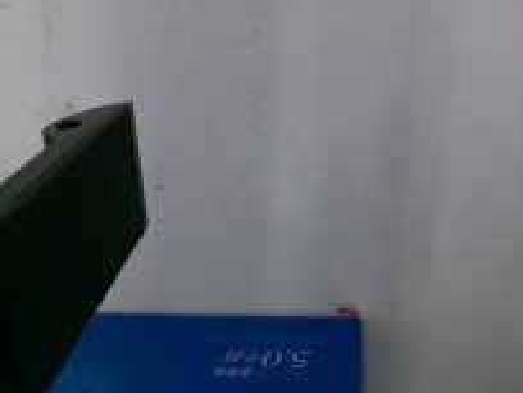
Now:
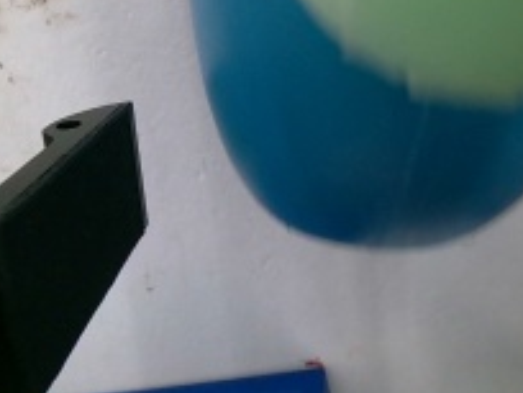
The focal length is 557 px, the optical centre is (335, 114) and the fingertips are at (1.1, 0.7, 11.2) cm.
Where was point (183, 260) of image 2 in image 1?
[208, 154]
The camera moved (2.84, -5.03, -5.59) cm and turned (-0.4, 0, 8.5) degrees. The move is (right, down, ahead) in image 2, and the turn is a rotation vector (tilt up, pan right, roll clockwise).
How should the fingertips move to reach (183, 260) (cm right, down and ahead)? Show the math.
In image 1: (208, 154)
Lens distortion: small
Without the rotation = (208, 154) rotated by (0.4, 0, -8.5) degrees = (215, 168)
Shift in y = 168 - 260 = -92 px
Pixels from centre = 168 - 114 = 54 px
Depth = (focal length × move down - pixels from centre × move ahead) / shift = (557 × (-5.03) - 54 × (-5.59)) / (-92) = (-2801.71 - (-301.86)) / (-92) = -2499.85 / (-92) = 27.2 cm
Right of the camera = (x - centre x) × depth / focal length = (183 - 335) × 27.2 / 557 = -7.4 cm
Down from the camera = (y - centre y) × depth / focal length = (260 - 114) × 27.2 / 557 = 7.1 cm
Offset = (right, down, depth) - fingertips = (-7.4, 7.1, 27.2) - (1.1, 0.7, 11.2) = (-8.5, 6.4, 16.0) cm
Would closing now pinch that exact spot? no
